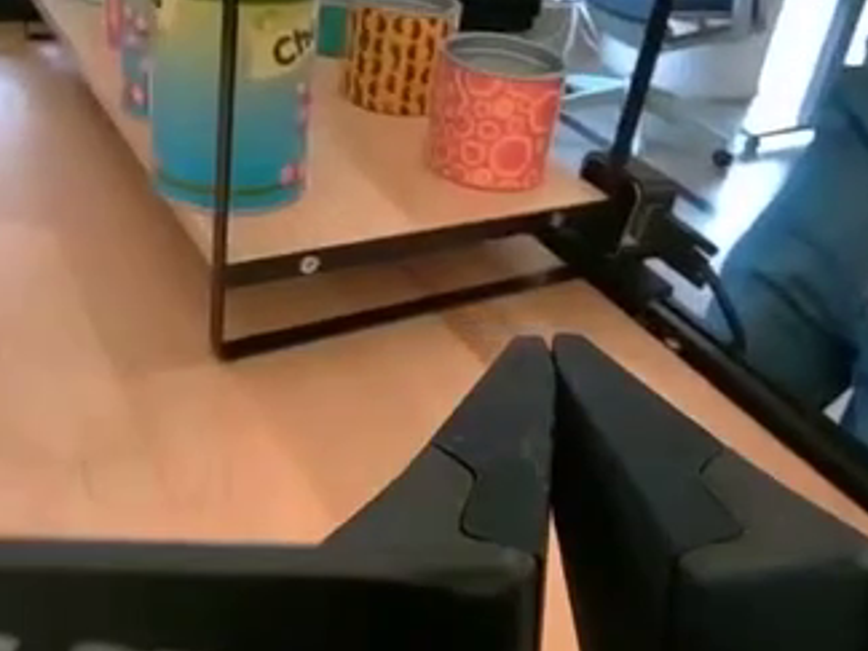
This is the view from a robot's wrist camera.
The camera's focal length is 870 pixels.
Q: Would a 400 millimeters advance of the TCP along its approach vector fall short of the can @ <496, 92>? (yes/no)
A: no
